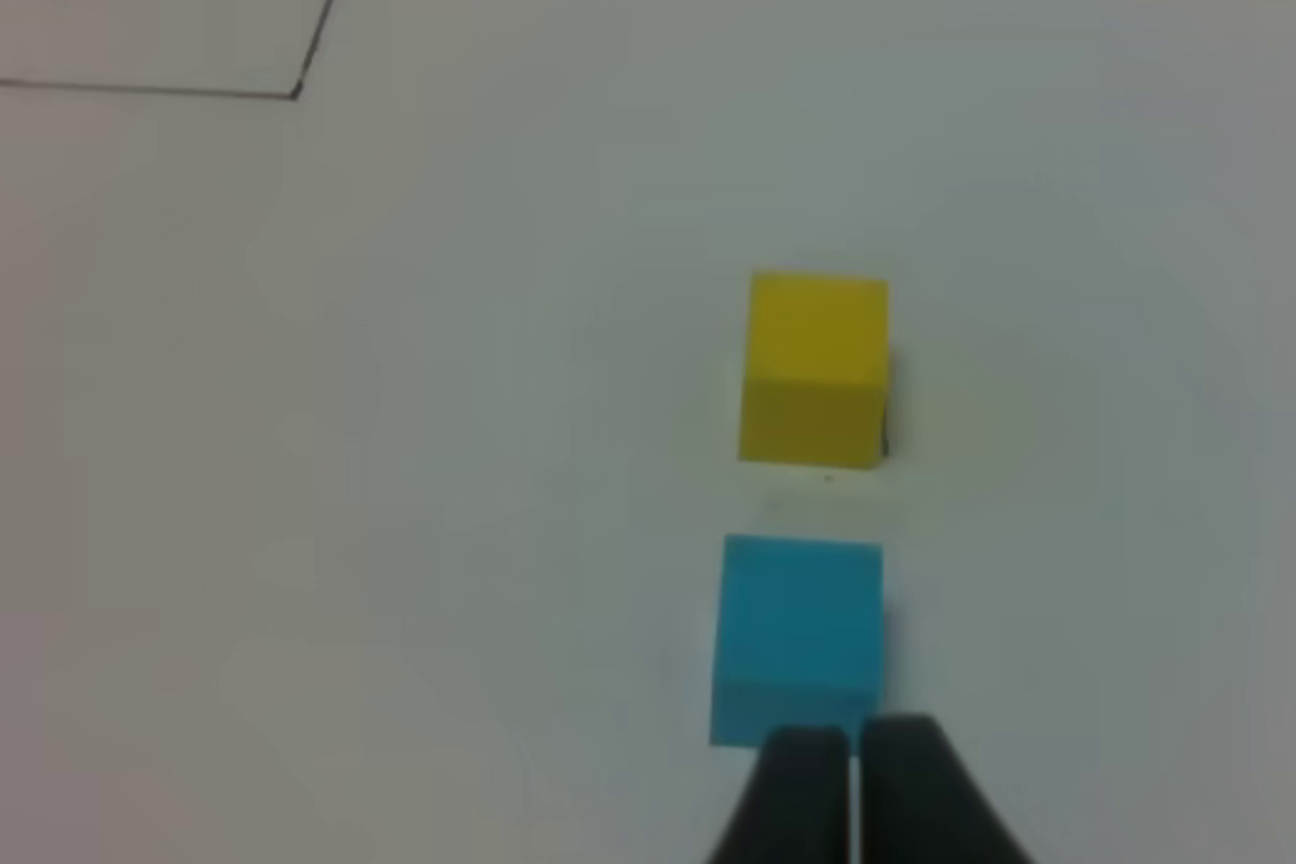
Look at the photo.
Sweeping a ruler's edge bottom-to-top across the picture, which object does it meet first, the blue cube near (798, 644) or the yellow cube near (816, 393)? the blue cube
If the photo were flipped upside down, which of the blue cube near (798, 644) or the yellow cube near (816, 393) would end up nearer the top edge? the blue cube
